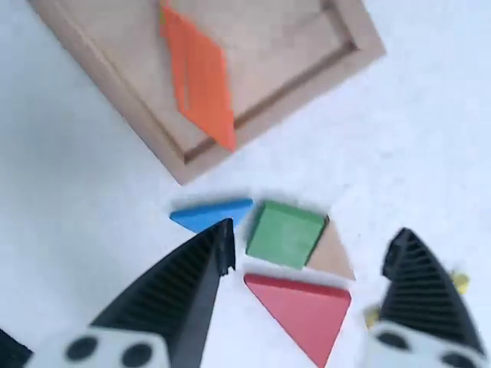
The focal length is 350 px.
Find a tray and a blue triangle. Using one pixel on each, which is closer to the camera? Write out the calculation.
Tray: at (360, 38), depth: about 16.3 cm
Blue triangle: at (209, 214), depth: about 19.5 cm
Comparison: 16.3 < 19.5
Answer: tray
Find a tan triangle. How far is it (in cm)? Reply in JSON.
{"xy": [332, 257], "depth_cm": 21.3}
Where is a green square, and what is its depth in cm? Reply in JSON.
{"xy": [285, 234], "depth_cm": 19.8}
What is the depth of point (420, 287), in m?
0.097
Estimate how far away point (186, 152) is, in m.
0.188
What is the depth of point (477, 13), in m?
0.162
